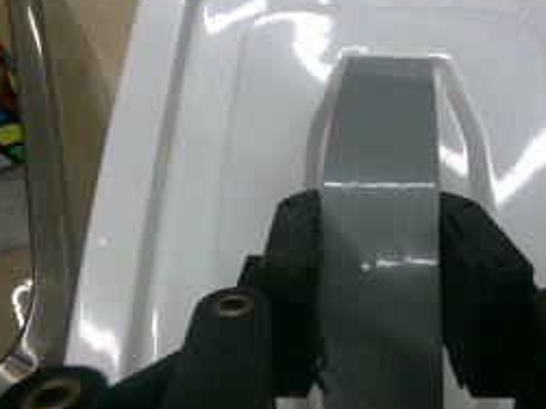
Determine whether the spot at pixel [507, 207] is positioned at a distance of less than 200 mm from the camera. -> yes
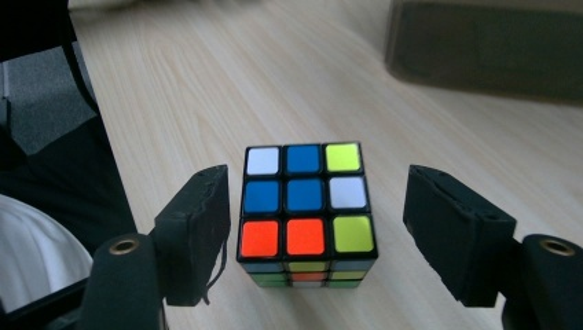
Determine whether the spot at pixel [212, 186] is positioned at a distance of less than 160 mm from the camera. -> yes
